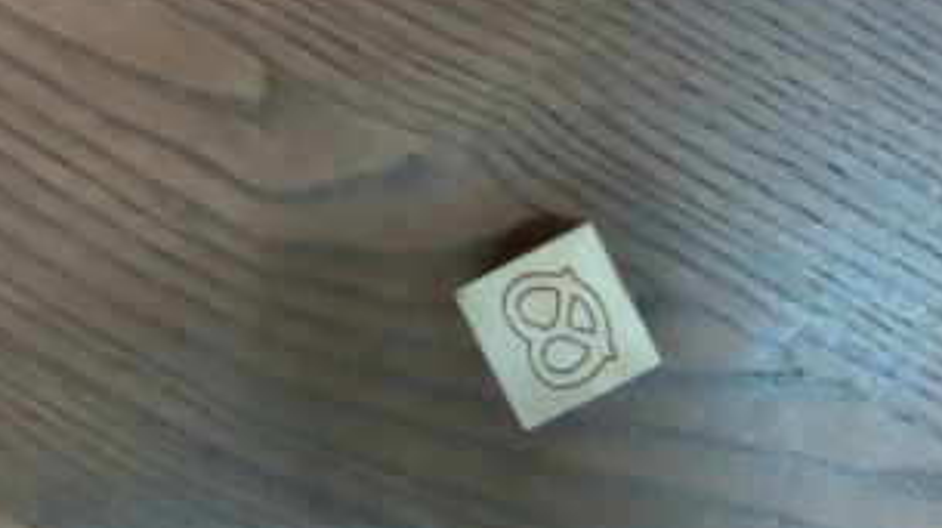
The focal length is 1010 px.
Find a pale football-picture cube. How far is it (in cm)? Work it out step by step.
Location: (554, 319)
Endpoints: (521, 256), (593, 396)
Size in the image = sqrt((593 - 521)**2 + (396 - 256)**2) = 157 px
Physical size ~ 3.0 cm
Depth = focal length * physical size / size in the image = 1010 * 3.0 / 157 = 19.3 cm
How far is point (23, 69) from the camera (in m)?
0.225
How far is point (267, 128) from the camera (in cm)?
22.2
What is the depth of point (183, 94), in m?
0.223
